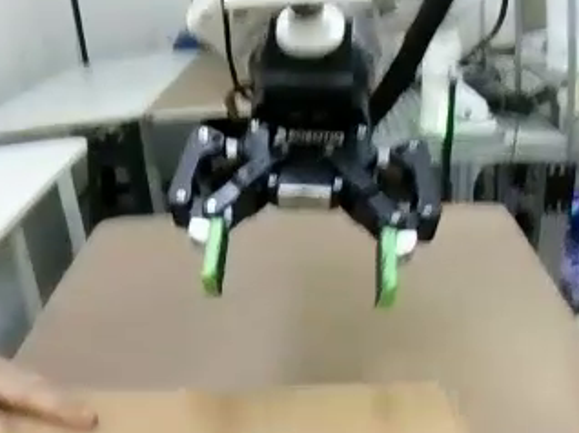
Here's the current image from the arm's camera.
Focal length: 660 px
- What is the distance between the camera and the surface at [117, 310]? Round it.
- 72 centimetres.
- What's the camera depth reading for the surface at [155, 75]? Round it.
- 214 centimetres.
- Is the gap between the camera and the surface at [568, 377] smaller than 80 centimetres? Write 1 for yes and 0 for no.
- 1
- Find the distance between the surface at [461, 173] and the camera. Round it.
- 169 centimetres.
